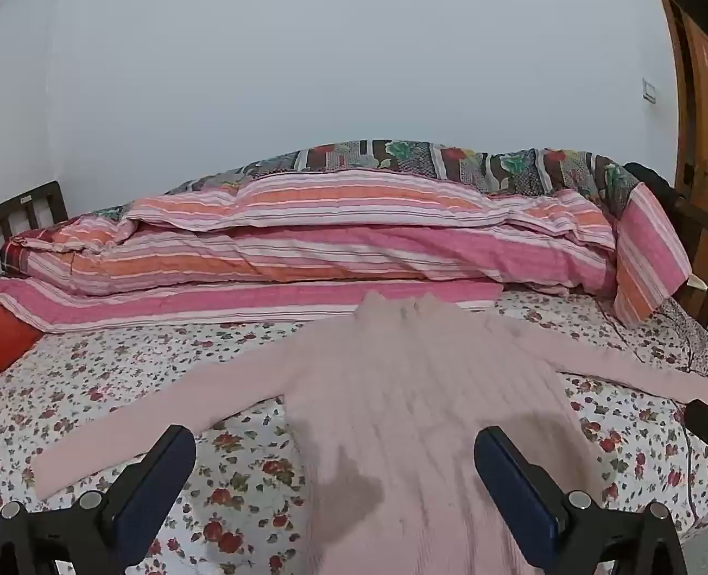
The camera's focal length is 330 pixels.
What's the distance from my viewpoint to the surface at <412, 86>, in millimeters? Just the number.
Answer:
708
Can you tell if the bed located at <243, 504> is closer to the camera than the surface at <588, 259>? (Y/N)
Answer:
Y
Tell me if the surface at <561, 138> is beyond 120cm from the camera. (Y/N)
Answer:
N
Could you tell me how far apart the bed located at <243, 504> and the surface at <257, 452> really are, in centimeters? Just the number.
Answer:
6.3
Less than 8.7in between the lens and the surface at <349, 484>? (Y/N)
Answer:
N
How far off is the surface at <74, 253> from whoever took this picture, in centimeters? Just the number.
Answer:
58.4
